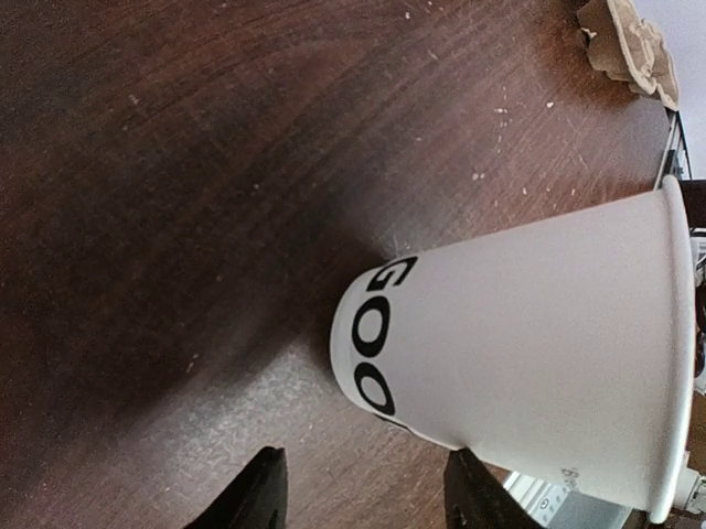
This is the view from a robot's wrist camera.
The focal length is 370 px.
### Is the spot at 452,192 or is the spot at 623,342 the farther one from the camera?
the spot at 452,192

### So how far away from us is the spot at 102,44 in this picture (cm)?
9.1 centimetres

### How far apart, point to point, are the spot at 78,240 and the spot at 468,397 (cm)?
12.5 centimetres

